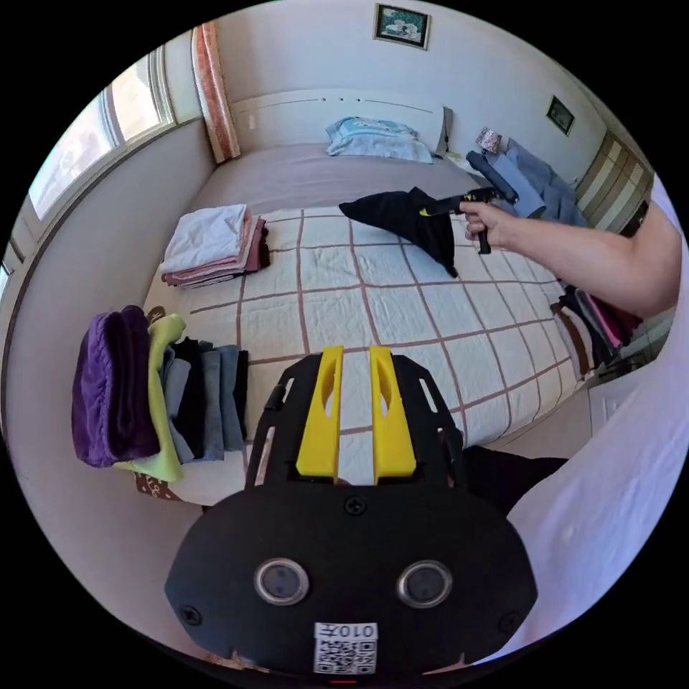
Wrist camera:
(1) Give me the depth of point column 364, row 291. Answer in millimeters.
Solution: 608
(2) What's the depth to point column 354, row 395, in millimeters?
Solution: 494
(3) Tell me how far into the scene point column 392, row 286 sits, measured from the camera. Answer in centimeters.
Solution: 62.1
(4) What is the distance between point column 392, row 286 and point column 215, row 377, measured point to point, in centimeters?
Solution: 55.7
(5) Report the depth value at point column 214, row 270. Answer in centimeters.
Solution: 52.7
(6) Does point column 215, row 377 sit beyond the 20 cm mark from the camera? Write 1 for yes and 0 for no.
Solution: 1
